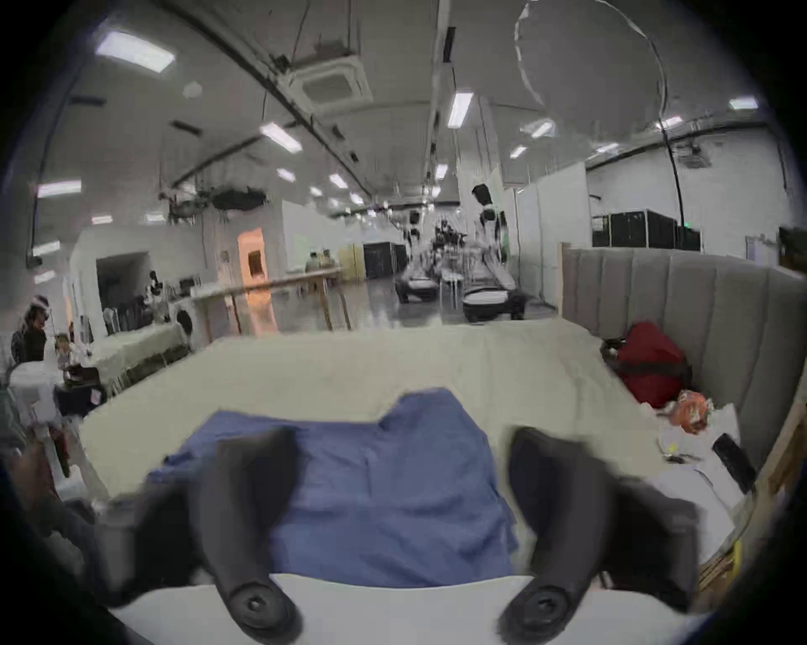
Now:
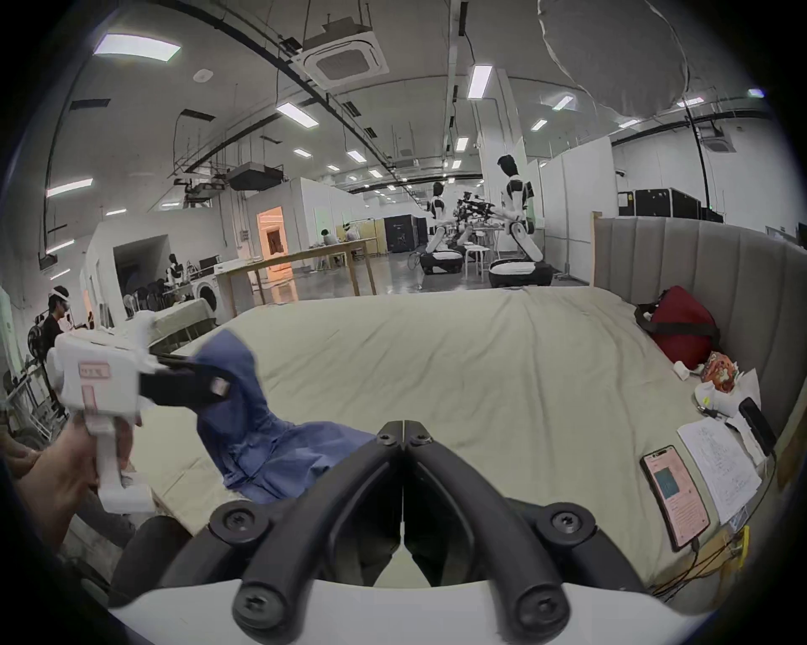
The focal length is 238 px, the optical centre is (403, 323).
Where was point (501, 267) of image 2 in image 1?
[474, 297]
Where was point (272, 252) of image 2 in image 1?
[252, 274]
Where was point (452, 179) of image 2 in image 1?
[431, 205]
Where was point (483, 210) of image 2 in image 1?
[456, 240]
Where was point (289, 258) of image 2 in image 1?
[266, 285]
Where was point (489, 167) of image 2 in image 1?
[466, 195]
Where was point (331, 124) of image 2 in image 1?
[314, 147]
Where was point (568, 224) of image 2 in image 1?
[542, 250]
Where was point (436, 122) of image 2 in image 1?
[417, 149]
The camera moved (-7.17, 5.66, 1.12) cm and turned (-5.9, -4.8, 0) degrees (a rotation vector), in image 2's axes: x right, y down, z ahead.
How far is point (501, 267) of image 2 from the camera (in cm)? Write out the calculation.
Same point in image 1: (474, 297)
Lens distortion: small
With the camera's turn undone = (474, 297) rotated by (5.9, 4.8, 0) degrees = (498, 271)
Parallax in y = 271 - 267 = 4 px, too small to triangulate
Depth ~ 235.1 cm
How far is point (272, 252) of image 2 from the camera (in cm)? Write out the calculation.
Same point in image 1: (252, 274)
Lens distortion: too large to triangulate
Depth ~ 705.7 cm
